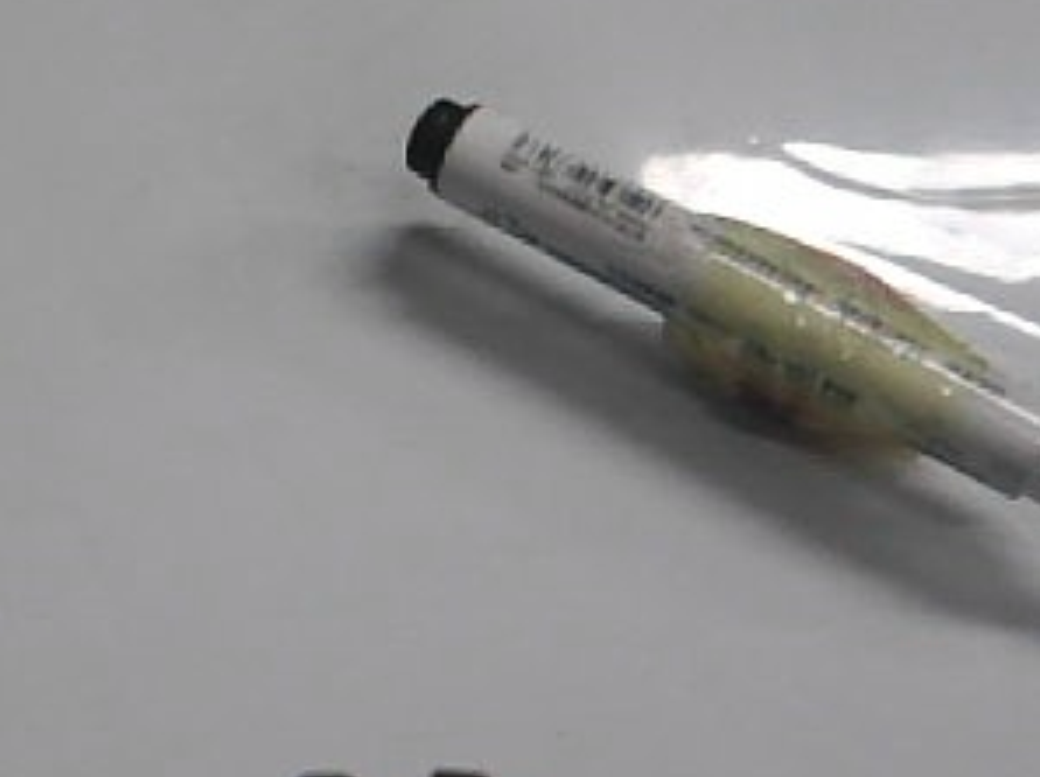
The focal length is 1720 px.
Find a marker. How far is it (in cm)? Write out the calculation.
Position in the image: (775, 316)
Opposite edges: (774, 420), (849, 262)
Apparent size = √((849 − 774)² + (420 − 262)²) = 175 px
Actual size ≈ 2.7 cm
Distance from the camera = focal length × actual size ÷ apparent size = 1720 × 2.7 ÷ 175 = 26.5 cm
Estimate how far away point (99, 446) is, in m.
0.27
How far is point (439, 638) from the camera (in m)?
0.26
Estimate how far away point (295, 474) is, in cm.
27.3
